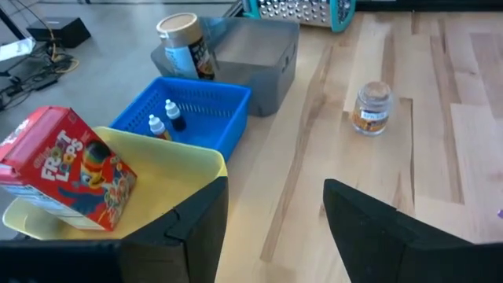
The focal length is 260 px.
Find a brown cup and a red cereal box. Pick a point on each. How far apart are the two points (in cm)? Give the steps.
Brown cup: at (183, 45), depth ≈ 34.5 cm
Red cereal box: at (67, 170), depth ≈ 22.6 cm
Gap in the image plane ≈ 17.3 cm
Depth gap = 34.5 - 22.6 = 11.9 cm
Distance = sqrt(gap in the image plane^2 + depth gap^2) = sqrt(17.3^2 + 11.9^2) = 21.0 cm
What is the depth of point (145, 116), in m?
0.351
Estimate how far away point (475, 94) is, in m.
0.339
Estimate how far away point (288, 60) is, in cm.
35.4
